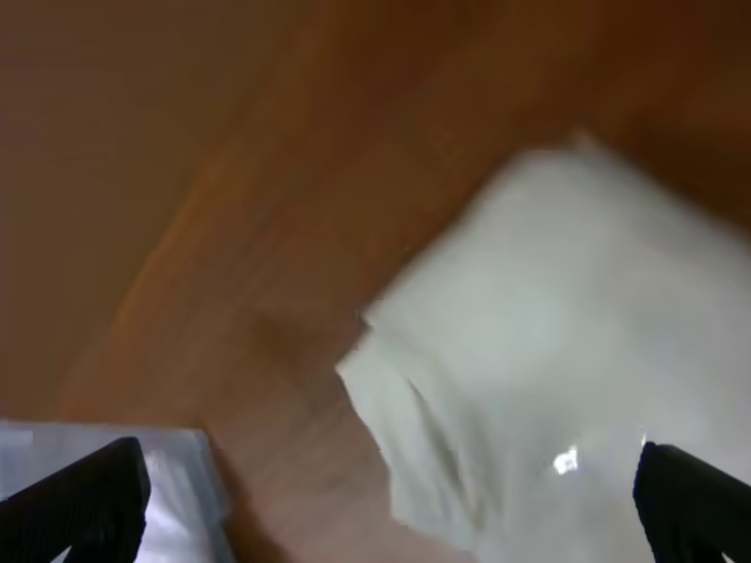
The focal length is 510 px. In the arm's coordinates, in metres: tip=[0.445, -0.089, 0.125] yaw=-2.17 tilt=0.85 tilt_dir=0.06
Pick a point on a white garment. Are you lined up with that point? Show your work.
White garment: pixel (729, 365)
Spot straight below the gripper: (598, 425)
Gap right in the picture ≈ 0.048 m
Gap up in the picture ≈ 0.023 m
Picture right, in the arm's axes = (cos(yaw), sin(yaw)) = (cos(-2.17), sin(-2.17)) = (-0.564, -0.826)
Picture up, in the arm's axes = (-sin(yaw), cos(yaw)) = (0.826, -0.564)
Move = gap right · picture right + gap up · picture up = 0.048 · (-0.564, -0.826) + 0.023 · (0.826, -0.564) = (-0.008, -0.053) m
Target = tip + move = (0.445, -0.089) + (-0.008, -0.053) = (0.437, -0.142) m
Distance to move = √((-0.008)² + (-0.053)²) = 0.054 m
Lined up (within 0.02 m)? 0.054 ≥ 0.02, so no
